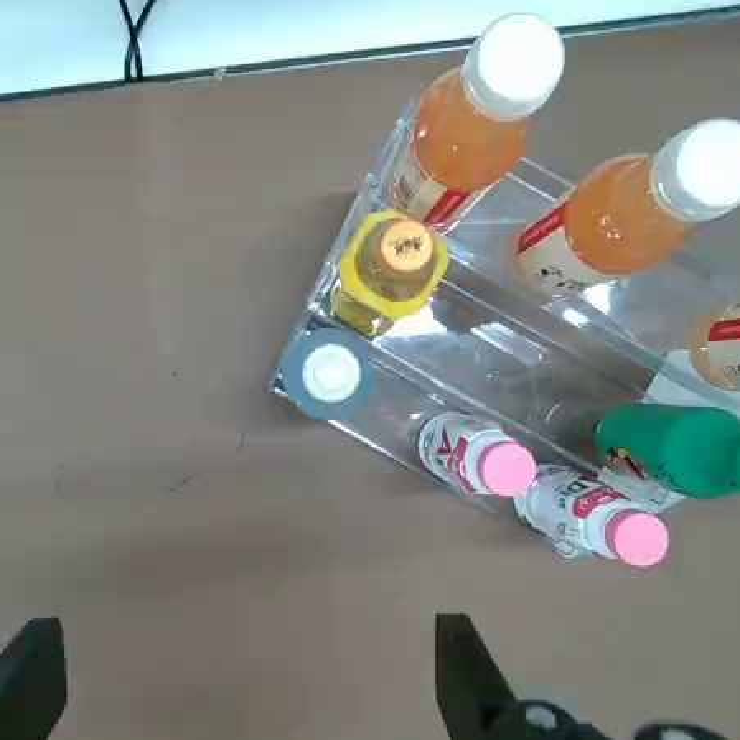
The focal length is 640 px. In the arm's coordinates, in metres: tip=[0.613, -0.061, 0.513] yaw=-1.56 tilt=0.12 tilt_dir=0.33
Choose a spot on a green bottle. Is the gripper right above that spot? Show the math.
Green bottle: at (696, 450)
Spot straight below the gripper: (302, 448)
Offset right in the image: about 0.270 m
Offset up in the image: about 0.015 m
Image right, in the arm's axes = (cos(yaw), sin(yaw)) = (cos(-1.56), sin(-1.56)) = (0.011, -1.000)
Image up, in the arm's axes = (-sin(yaw), cos(yaw)) = (1.000, 0.011)
Move = offset right * image right + offset up * image up = 0.270 * (0.011, -1.000) + 0.015 * (1.000, 0.011) = (0.018, -0.270) m
Goal = tip + move = (0.613, -0.061) + (0.018, -0.270) = (0.631, -0.331) m
Distance to move = sqrt(0.018^2 + (-0.270)^2) = 0.271 m
Lined up (within 0.02 m)? 0.271 >= 0.02, so no
